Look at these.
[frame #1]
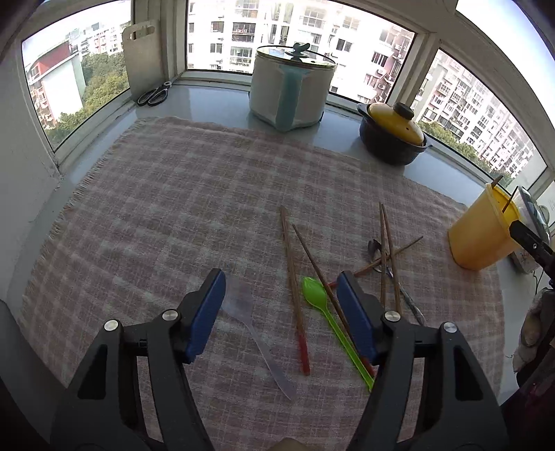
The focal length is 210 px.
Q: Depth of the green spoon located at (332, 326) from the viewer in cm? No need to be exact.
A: roughly 22 cm
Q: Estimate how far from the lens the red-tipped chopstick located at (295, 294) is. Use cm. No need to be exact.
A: roughly 23 cm
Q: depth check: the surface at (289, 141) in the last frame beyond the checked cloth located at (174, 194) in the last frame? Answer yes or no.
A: yes
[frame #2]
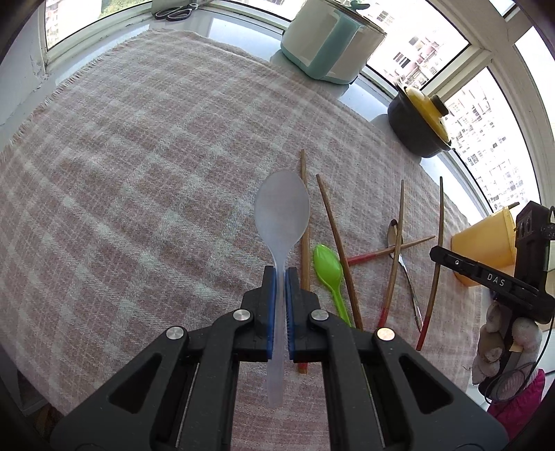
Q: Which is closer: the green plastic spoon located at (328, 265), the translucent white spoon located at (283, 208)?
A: the translucent white spoon
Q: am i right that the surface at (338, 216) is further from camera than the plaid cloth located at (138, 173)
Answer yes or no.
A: yes
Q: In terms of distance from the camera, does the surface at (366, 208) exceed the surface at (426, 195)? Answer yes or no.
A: no
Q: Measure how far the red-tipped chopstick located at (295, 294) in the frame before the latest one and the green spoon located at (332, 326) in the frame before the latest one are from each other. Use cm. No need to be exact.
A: roughly 6 cm
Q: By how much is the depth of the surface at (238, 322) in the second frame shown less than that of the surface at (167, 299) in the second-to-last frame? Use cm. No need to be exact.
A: 13 cm
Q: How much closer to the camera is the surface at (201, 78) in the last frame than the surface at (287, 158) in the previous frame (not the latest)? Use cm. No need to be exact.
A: 14 cm
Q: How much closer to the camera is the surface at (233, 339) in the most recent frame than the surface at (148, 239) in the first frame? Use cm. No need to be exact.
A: 18 cm
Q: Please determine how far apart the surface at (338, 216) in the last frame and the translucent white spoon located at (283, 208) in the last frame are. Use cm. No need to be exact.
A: roughly 10 cm
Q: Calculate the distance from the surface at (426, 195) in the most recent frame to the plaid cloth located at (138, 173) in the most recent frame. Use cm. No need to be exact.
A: roughly 42 cm
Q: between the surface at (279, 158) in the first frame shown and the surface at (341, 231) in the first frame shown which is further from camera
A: the surface at (279, 158) in the first frame shown
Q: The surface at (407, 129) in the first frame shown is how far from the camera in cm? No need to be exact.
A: roughly 35 cm
